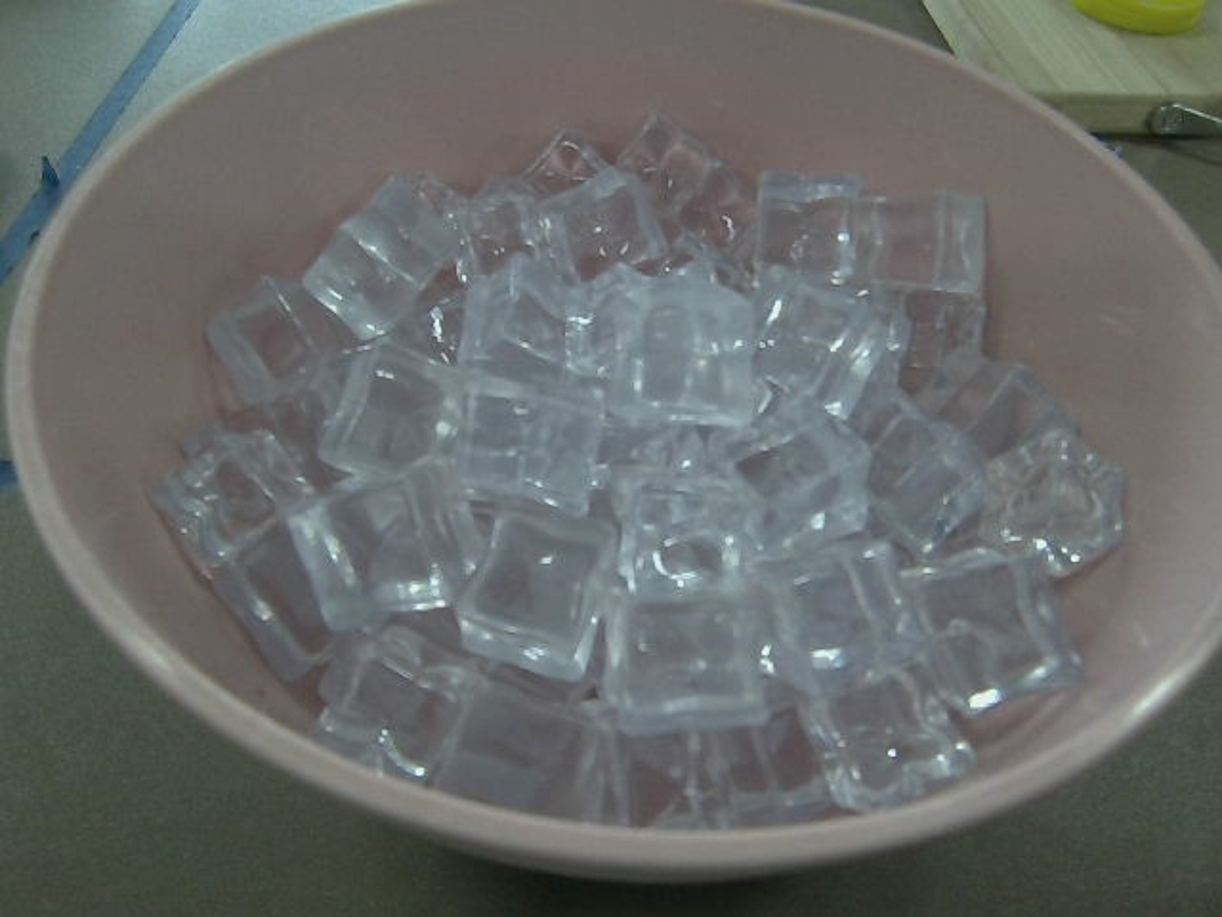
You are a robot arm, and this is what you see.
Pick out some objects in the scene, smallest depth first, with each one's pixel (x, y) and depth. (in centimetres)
1. clear ice cube: [720, 663]; 14.8 cm
2. clear ice cube: [844, 614]; 15.2 cm
3. clear ice cube: [230, 491]; 15.9 cm
4. clear ice cube: [407, 541]; 16.1 cm
5. clear ice cube: [512, 442]; 17.1 cm
6. clear ice cube: [396, 407]; 17.7 cm
7. clear ice cube: [686, 344]; 18.4 cm
8. clear ice cube: [266, 344]; 18.4 cm
9. pink bowl: [1096, 283]; 18.5 cm
10. clear ice cube: [999, 405]; 18.8 cm
11. clear ice cube: [804, 222]; 21.3 cm
12. clear ice cube: [608, 220]; 21.4 cm
13. blue tape: [58, 178]; 31.5 cm
14. wooden cutting board: [1102, 77]; 37.0 cm

